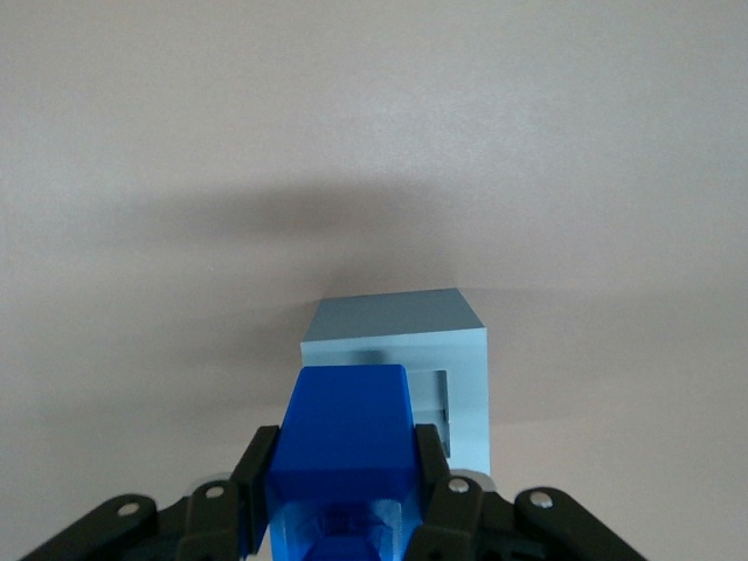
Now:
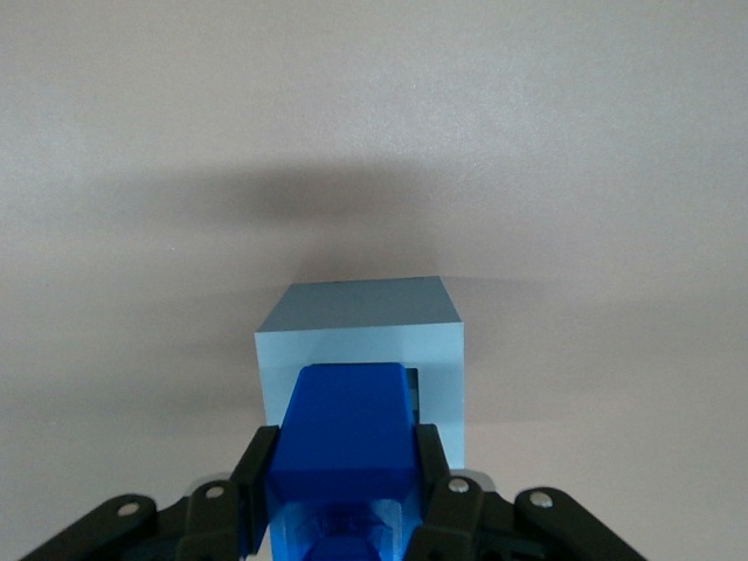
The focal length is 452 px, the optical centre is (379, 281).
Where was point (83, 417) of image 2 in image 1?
[127, 428]
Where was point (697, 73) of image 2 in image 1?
[683, 100]
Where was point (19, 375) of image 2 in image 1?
[69, 389]
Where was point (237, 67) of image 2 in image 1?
[272, 104]
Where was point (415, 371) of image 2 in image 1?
[444, 373]
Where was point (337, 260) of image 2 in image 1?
[363, 275]
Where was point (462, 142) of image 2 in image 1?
[475, 166]
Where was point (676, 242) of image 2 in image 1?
[672, 251]
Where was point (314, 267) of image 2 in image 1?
[342, 282]
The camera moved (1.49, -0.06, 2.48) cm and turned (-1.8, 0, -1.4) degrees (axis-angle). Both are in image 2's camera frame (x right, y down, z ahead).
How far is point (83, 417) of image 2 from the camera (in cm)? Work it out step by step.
Same point in image 1: (127, 428)
Lens distortion: small
Corrected for the turn = (127, 428) rotated by (1.8, 0, 1.4) degrees = (126, 406)
Parallax in x = 126 - 83 = 43 px
Pixels from centre = 126 - 379 = -253 px
Depth = (focal length · move right - pixels from centre · move ahead) / parallax = (452 · 1.49 - (-253) · 2.48) / 43 = (673.48 - (-627.44)) / 43 = 1300.92 / 43 = 30.3 cm
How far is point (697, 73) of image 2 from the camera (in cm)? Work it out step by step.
Same point in image 1: (683, 100)
Lens distortion: small
Corrected for the turn = (683, 100) rotated by (1.8, 0, 1.4) degrees = (692, 91)
Parallax in y = 91 - 73 = 18 px
Pixels from centre = 91 - 281 = -190 px
Depth = (focal length · move down - pixels from centre · move ahead) / parallax = (452 · (-0.06) - (-190) · 2.48) / 18 = (-27.12 - (-471.2)) / 18 = 444.08 / 18 = 24.7 cm
